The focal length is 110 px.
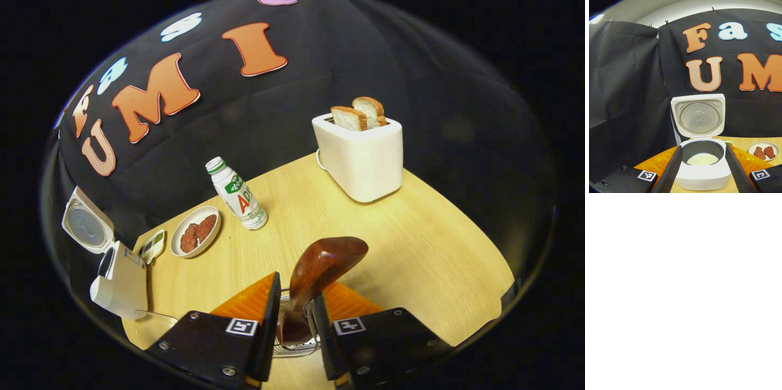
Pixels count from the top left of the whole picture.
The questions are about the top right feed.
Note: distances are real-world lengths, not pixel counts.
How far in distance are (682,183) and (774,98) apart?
2.531ft

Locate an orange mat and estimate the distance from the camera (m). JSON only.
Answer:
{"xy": [657, 164], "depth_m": 0.087}

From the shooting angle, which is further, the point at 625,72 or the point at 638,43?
the point at 638,43

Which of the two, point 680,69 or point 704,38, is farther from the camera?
point 680,69

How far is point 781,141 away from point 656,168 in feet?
2.614

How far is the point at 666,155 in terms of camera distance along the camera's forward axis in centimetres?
11.1

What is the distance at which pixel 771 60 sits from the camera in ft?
1.551

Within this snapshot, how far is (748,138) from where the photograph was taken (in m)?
0.597

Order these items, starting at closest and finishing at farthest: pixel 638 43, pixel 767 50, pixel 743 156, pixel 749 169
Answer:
pixel 749 169 < pixel 743 156 < pixel 767 50 < pixel 638 43

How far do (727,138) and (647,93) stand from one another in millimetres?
797

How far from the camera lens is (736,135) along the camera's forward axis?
28.19 inches

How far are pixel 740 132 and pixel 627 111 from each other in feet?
2.953

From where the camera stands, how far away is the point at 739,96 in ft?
2.187

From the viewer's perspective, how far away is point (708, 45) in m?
0.751

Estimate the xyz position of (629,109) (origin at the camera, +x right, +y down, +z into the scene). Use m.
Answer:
(-0.436, 0.103, 0.710)

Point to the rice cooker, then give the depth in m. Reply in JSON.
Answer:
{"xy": [702, 175], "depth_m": 0.234}

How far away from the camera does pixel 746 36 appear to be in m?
0.542

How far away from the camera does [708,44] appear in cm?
74.8

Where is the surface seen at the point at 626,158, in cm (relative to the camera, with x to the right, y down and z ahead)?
(-48.5, 50.8, 56.4)
